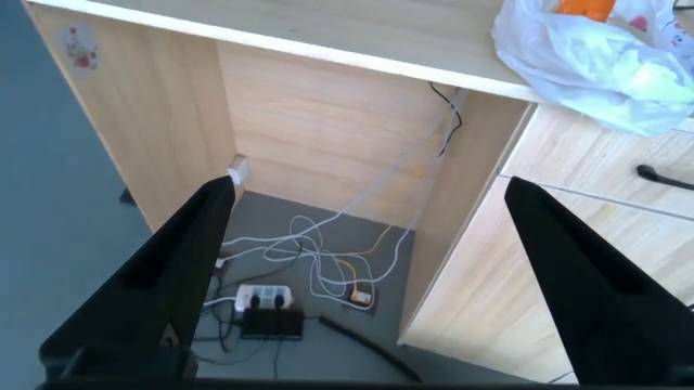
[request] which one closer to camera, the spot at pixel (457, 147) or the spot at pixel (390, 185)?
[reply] spot at pixel (457, 147)
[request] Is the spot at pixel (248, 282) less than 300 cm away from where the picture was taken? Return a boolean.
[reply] true
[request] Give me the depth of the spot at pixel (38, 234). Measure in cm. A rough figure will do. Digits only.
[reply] 132
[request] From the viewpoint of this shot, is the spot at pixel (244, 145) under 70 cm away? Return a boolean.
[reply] false
